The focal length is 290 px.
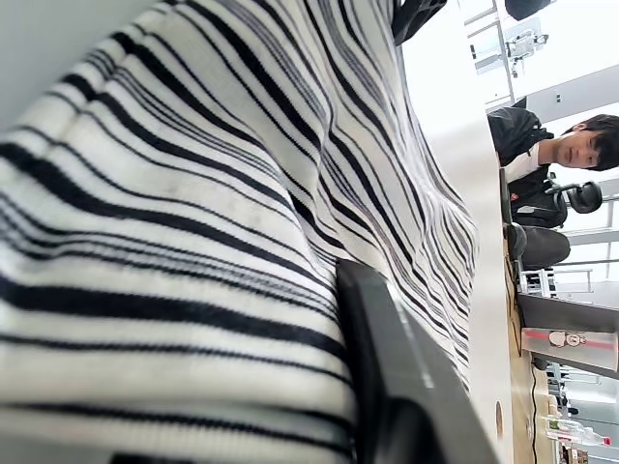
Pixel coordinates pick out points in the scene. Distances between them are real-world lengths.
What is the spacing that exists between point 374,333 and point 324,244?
0.049 meters

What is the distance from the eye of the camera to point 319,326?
2.55 inches

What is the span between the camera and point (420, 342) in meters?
0.061

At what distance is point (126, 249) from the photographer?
0.217ft

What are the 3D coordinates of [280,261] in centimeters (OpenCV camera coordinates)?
(-0.6, 0.3, 7.1)

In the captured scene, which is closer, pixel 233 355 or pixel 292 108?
pixel 233 355

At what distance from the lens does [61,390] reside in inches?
2.11

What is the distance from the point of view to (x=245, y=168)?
0.256 feet

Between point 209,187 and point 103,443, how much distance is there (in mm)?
55

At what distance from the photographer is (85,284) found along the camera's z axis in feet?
0.202

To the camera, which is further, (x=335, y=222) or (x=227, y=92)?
(x=335, y=222)

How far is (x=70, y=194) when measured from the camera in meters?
0.065

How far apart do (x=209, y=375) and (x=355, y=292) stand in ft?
0.119

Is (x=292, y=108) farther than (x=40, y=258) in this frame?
Yes

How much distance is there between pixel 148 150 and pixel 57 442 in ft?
0.208

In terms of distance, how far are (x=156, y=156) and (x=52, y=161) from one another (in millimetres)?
21

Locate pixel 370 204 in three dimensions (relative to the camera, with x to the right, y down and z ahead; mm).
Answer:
(28, -20, 129)

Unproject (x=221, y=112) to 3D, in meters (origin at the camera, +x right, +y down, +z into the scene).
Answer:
(-0.023, -0.037, 0.080)

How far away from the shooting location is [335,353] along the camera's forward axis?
6.3 centimetres

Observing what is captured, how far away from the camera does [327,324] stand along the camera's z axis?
66 millimetres

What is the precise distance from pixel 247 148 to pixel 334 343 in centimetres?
5.6
